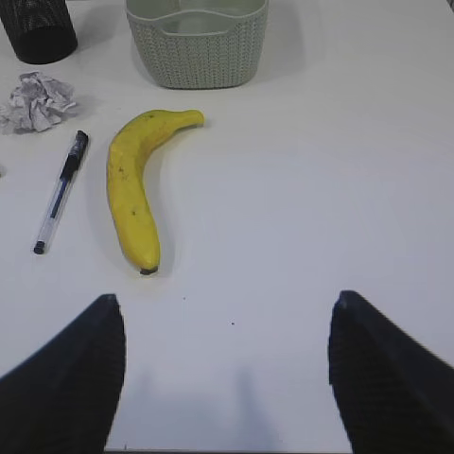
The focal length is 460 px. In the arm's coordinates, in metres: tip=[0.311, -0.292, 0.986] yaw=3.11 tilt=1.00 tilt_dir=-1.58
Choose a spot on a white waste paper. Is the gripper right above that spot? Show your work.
White waste paper: at (39, 104)
Going straight down, the gripper lands at: (230, 430)
Gap right in the image ≈ -0.194 m
Gap up in the image ≈ 0.316 m
Image right, in the arm's axes = (cos(yaw), sin(yaw)) = (cos(3.11), sin(3.11)) = (-1.000, 0.032)
Image up, in the arm's axes = (-sin(yaw), cos(yaw)) = (-0.032, -1.000)
Move = gap right × image right + gap up × image up = -0.194 × (-1.000, 0.032) + 0.316 × (-0.032, -1.000) = (0.184, -0.322) m
Goal = tip + move = (0.311, -0.292) + (0.184, -0.322) = (0.495, -0.614) m
Distance to move = √(0.184² + (-0.322)²) = 0.371 m
Lined up (within 0.02 m)? 0.371 ≥ 0.02, so no
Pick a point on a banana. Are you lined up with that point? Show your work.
Banana: at (152, 128)
Going straight down, the gripper lands at: (230, 430)
Gap right in the image ≈ -0.072 m
Gap up in the image ≈ 0.271 m
Image right, in the arm's axes = (cos(yaw), sin(yaw)) = (cos(3.11), sin(3.11)) = (-1.000, 0.032)
Image up, in the arm's axes = (-sin(yaw), cos(yaw)) = (-0.032, -1.000)
Move = gap right × image right + gap up × image up = -0.072 × (-1.000, 0.032) + 0.271 × (-0.032, -1.000) = (0.063, -0.273) m
Goal = tip + move = (0.311, -0.292) + (0.063, -0.273) = (0.374, -0.565) m
Distance to move = √(0.063² + (-0.273)²) = 0.280 m
Lined up (within 0.02 m)? 0.280 ≥ 0.02, so no
